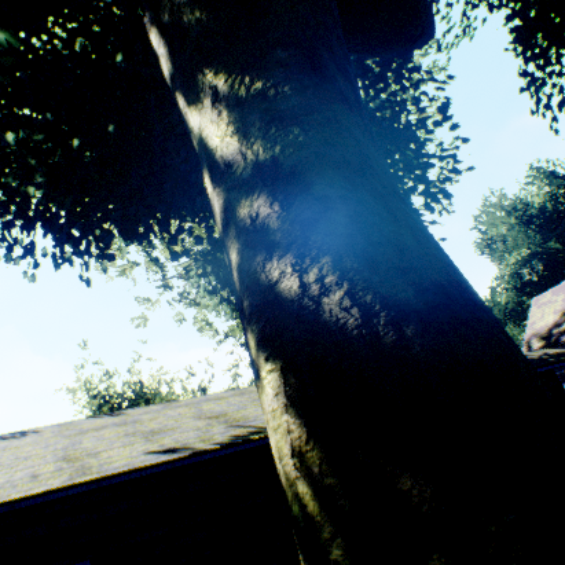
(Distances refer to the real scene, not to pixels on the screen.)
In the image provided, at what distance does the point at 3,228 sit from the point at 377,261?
957 centimetres

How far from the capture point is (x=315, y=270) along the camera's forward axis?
2.21 metres

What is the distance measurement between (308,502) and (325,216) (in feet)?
4.44

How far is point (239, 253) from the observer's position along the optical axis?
2.59 metres

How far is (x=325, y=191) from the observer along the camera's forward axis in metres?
2.38

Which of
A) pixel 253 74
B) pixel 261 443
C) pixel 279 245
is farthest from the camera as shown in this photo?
pixel 261 443

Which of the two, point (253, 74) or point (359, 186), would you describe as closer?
point (359, 186)

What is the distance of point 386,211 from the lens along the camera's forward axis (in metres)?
2.42

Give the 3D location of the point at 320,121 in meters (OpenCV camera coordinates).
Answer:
(0.23, -0.99, 2.65)

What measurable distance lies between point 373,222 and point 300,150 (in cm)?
61

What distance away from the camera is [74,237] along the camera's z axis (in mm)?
10873

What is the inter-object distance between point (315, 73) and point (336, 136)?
0.62m

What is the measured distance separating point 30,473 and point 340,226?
21.9 ft

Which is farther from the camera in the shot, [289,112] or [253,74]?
[253,74]

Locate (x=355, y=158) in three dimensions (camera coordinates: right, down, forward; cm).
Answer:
(43, -75, 261)

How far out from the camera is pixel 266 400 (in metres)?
2.31

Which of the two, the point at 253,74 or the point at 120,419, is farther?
the point at 120,419

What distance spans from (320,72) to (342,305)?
5.89 feet

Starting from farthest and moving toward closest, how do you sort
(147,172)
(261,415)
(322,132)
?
1. (261,415)
2. (147,172)
3. (322,132)

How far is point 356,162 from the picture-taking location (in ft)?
8.52

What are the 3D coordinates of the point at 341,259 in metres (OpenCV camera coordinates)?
(0.29, -0.12, 2.20)

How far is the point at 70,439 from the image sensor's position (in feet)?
29.6

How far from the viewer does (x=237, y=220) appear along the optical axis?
8.72 ft
